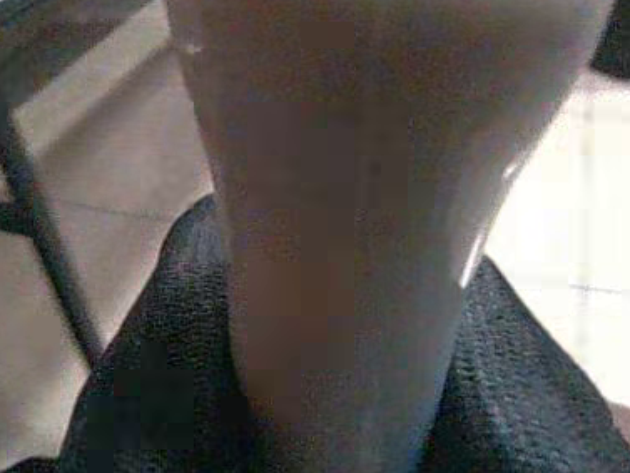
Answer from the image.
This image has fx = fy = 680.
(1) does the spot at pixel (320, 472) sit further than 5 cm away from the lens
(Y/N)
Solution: Y.
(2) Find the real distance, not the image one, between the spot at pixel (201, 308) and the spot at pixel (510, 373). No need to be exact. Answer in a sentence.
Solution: As the crow flies, the spot at pixel (201, 308) to the spot at pixel (510, 373) is 3 cm.
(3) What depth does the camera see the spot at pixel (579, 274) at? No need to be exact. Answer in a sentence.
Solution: Judging by eye, the spot at pixel (579, 274) is 109 cm from the camera.
